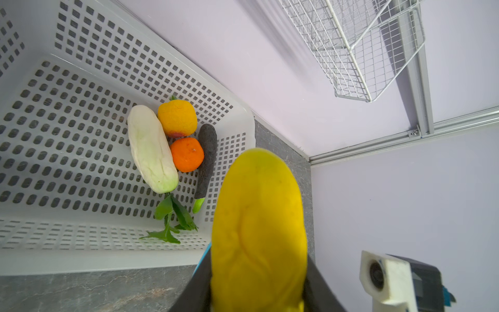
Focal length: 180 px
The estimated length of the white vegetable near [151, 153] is 0.129 meters.
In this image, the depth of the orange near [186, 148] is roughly 0.301 meters.
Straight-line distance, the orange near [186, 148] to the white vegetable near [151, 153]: 0.055 meters.
